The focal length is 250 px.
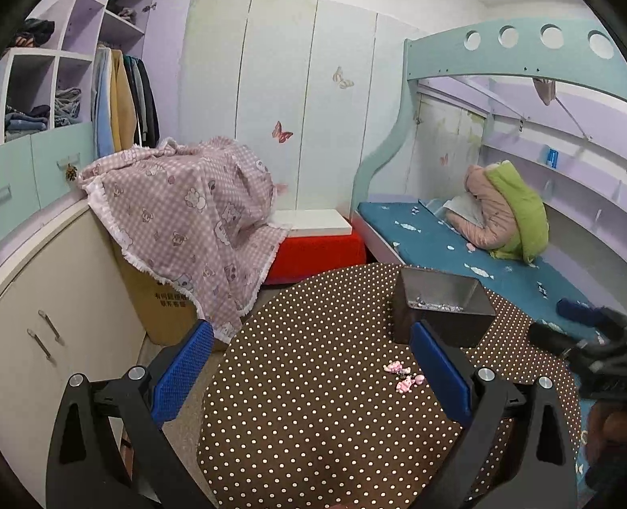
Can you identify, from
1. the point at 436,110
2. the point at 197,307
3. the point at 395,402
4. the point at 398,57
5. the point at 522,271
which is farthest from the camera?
the point at 436,110

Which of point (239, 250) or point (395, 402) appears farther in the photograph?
point (239, 250)

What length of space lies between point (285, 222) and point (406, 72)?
50.10 inches

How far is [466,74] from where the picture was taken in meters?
0.761

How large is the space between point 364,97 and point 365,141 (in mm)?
293

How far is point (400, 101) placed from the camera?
1.324 metres

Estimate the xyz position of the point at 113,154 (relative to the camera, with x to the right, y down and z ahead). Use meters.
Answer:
(-0.753, -0.377, 0.644)

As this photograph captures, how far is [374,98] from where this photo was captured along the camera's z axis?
1297mm

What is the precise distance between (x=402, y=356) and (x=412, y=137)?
1618 millimetres

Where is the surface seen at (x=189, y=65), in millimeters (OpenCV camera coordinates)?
(-695, -1065, 951)

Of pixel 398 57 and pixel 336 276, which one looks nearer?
pixel 336 276

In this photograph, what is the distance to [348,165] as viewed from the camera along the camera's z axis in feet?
4.941

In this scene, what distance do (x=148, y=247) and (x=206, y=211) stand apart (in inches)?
10.08

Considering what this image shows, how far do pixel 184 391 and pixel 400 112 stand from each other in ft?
5.682

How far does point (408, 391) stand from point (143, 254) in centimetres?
85.8

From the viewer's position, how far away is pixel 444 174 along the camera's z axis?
1.668 metres

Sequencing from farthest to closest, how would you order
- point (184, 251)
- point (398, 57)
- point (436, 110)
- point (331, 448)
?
point (436, 110)
point (398, 57)
point (184, 251)
point (331, 448)

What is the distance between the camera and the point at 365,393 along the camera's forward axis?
9.48 inches

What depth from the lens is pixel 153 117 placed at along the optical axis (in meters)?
0.930

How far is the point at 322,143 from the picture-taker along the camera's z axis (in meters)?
1.397

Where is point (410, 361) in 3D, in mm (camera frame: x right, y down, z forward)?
(125, 139, 280)

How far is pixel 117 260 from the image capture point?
0.749m
